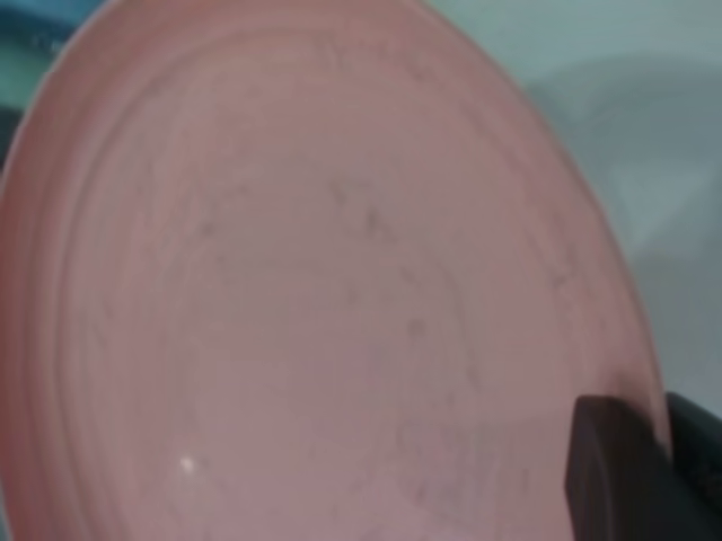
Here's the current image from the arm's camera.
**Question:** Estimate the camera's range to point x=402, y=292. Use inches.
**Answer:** 6.2

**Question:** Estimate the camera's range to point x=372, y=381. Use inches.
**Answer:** 6.4

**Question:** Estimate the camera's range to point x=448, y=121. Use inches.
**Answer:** 5.9

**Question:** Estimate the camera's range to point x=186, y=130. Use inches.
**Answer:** 7.4

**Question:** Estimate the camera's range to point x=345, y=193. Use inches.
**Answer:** 6.4

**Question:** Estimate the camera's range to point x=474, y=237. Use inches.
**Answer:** 5.8

